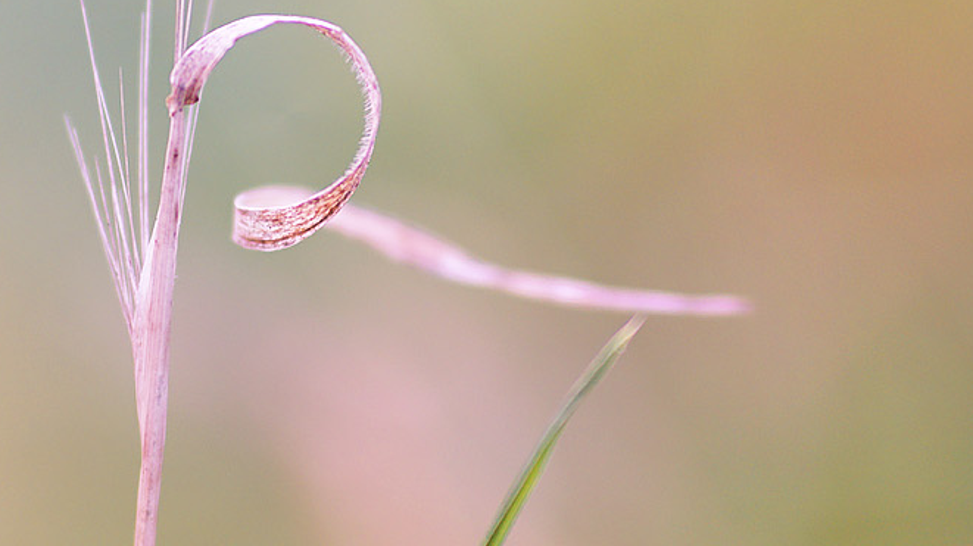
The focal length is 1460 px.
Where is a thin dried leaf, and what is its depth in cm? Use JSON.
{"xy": [492, 274], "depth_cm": 7.3}
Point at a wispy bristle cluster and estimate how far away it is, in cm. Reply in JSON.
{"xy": [115, 152], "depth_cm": 7.8}
